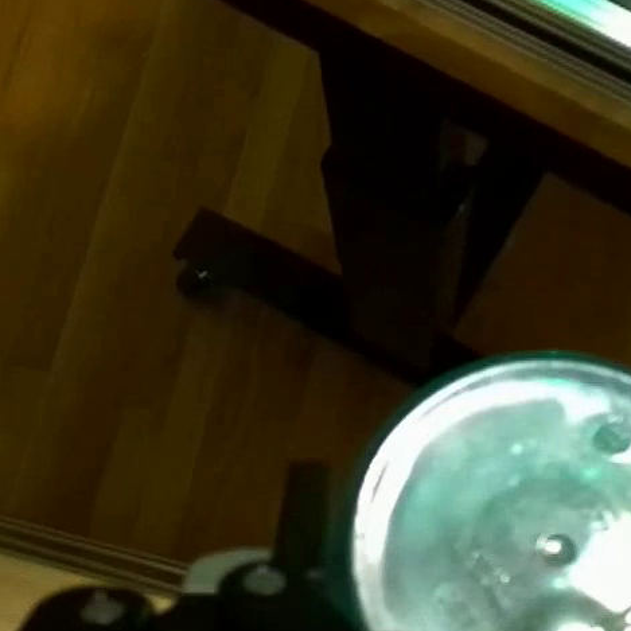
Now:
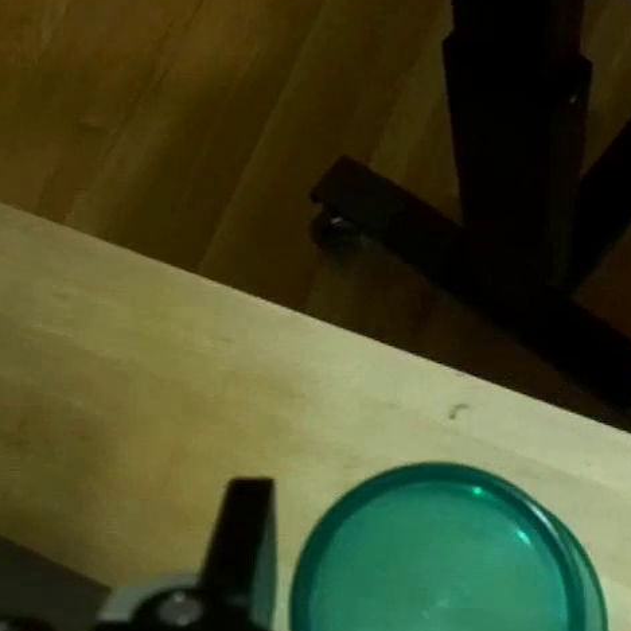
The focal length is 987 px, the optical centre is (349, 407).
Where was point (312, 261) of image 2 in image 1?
[183, 313]
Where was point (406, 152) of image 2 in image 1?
[263, 194]
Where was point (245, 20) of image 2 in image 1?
[71, 60]
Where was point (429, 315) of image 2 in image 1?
[310, 358]
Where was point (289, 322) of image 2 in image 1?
out of view
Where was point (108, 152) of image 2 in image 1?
out of view
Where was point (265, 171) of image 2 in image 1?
[118, 223]
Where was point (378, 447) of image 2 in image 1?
out of view
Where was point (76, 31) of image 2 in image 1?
out of view
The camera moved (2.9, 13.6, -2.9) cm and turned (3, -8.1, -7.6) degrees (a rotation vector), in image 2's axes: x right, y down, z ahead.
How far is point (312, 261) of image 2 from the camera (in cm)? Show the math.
Match in image 1: (183, 313)
Lens distortion: small
Corrected for the turn = (183, 313) rotated by (-3, 8.1, 7.6) degrees = (334, 354)
Disparity in y = 354 - 261 = 93 px
Pixels from centre = 354 - 407 = -53 px
Depth = (focal length × move down - pixels from centre × move ahead) / disparity = (987 × 13.6 - (-53) × (-2.9)) / 93 = (13423.2 - 153.7) / 93 = 13269.5 / 93 = 142.7 cm
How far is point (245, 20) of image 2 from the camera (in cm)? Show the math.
Match in image 1: (71, 60)
Lens distortion: small
Corrected for the turn = (71, 60) rotated by (-3, 8.1, 7.6) degrees = (262, 102)
Disparity in y = 102 - 20 = 82 px
Pixels from centre = 102 - 407 = -305 px
Depth = (focal length × move down - pixels from centre × move ahead) / disparity = (987 × 13.6 - (-305) × (-2.9)) / 82 = (13423.2 - 884.5) / 82 = 12538.7 / 82 = 152.9 cm
